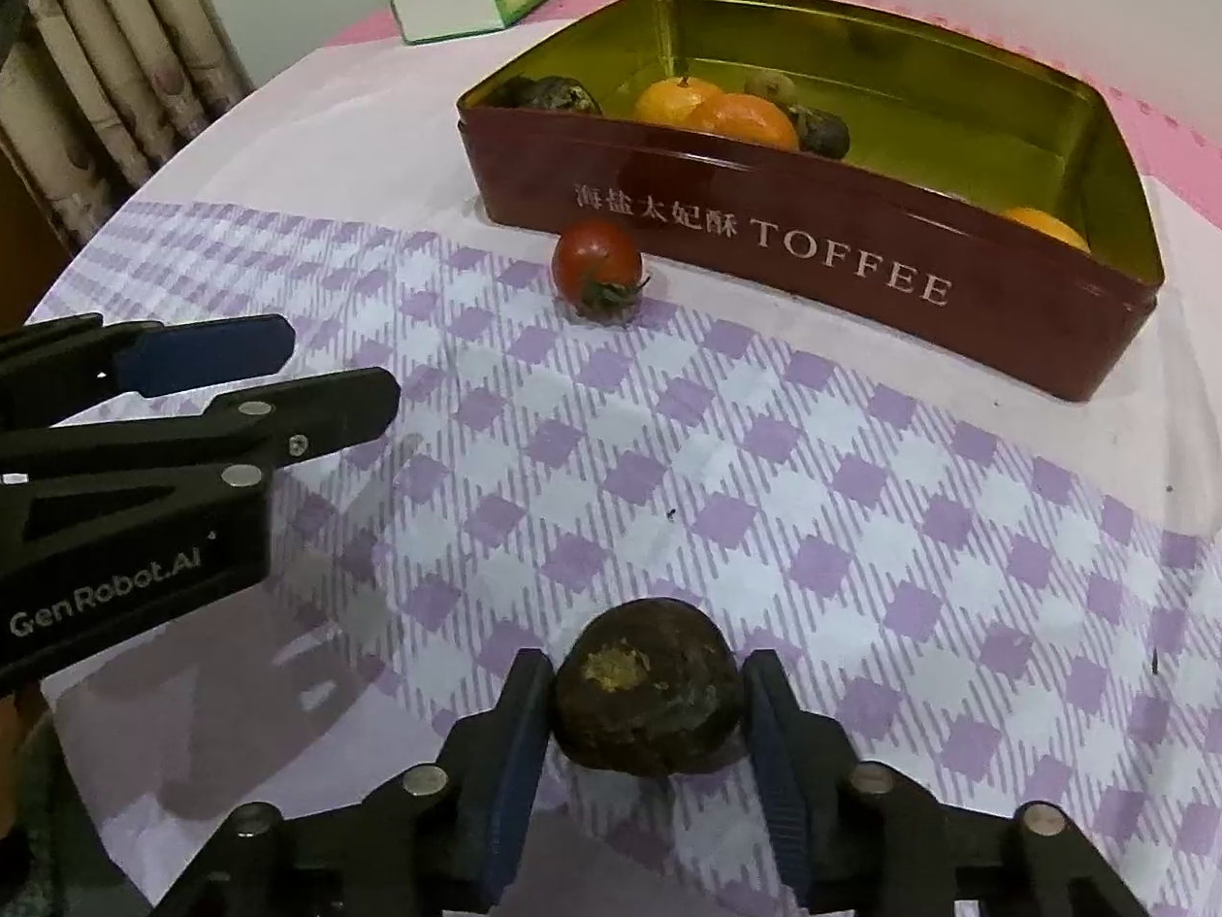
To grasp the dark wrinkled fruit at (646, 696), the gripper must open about 3.5 cm.
